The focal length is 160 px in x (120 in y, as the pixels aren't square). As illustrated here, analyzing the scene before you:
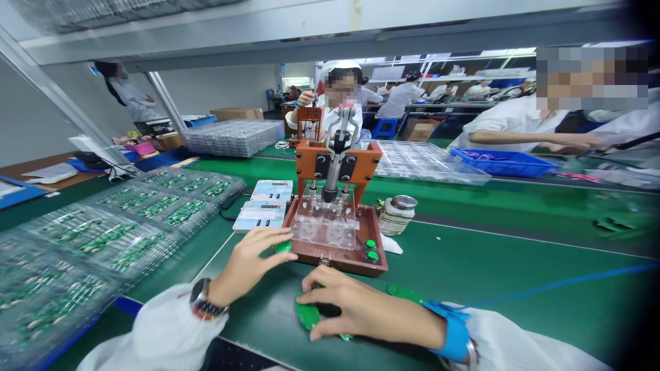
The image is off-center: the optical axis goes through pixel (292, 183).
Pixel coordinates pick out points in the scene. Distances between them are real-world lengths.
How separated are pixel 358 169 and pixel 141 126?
1.146 meters

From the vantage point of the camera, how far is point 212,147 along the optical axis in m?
0.860

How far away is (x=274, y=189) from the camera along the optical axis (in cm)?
50.5

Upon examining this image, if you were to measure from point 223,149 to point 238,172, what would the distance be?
0.593ft

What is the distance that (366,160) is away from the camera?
232mm

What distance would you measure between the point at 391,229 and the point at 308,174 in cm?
26.9

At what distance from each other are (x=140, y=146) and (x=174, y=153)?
14.6 centimetres

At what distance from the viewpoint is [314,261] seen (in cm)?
28.6

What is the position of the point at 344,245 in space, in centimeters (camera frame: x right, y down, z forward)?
(9.1, 14.2, 27.9)

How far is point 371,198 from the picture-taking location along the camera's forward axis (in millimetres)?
508

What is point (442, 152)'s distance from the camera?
820 mm

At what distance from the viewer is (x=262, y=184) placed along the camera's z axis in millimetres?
528

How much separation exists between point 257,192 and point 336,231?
28.3cm

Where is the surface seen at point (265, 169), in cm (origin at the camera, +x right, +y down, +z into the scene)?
(-14.3, -10.3, 85.2)

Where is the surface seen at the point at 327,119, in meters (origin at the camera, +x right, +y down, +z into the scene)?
(0.236, -0.567, 1.077)

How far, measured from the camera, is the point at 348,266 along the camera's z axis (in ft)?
0.989

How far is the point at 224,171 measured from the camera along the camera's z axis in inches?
37.81

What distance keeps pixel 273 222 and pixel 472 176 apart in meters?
0.700
